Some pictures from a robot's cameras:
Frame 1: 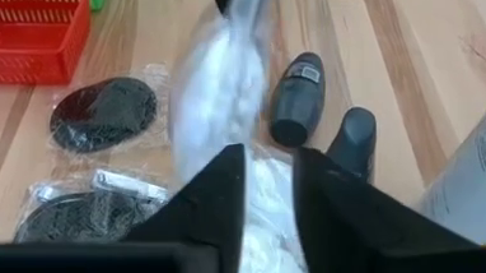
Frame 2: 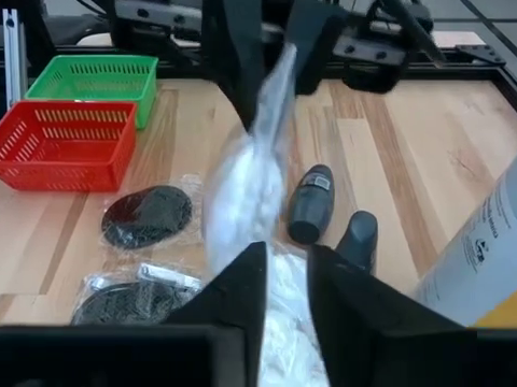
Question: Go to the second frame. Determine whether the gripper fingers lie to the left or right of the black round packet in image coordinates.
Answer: right

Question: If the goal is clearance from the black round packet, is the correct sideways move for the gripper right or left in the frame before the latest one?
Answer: right

